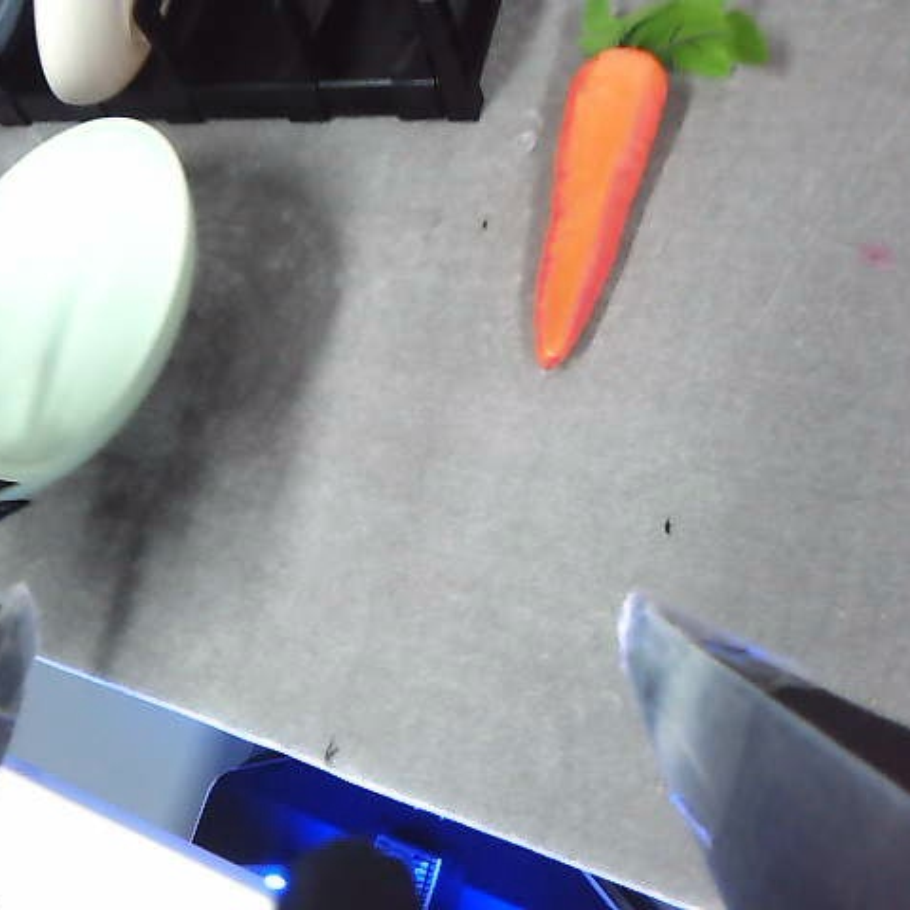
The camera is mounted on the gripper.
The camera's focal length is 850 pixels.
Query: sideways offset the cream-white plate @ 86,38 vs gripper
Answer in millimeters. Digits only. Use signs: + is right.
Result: -116
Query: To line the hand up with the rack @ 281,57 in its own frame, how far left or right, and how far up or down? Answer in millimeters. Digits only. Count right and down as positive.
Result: -28, -103
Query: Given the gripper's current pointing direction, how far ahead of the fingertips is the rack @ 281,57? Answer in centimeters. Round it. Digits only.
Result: 39
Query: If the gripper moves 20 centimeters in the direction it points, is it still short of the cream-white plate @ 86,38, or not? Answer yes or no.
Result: Yes.
